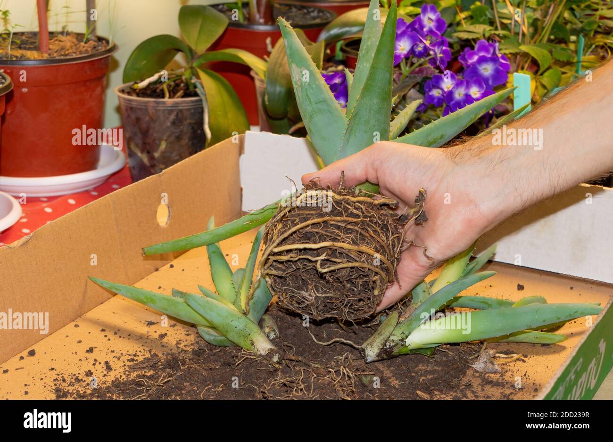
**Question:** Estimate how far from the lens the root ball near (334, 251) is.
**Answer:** 0.710 m

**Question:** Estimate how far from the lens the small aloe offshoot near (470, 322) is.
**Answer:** 0.771 m

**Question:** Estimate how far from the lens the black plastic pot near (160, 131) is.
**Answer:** 1.075 m

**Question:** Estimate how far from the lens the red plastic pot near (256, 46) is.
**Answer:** 1.185 m

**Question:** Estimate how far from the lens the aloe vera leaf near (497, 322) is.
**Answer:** 0.767 m

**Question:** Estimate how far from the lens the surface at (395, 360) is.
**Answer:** 0.791 m

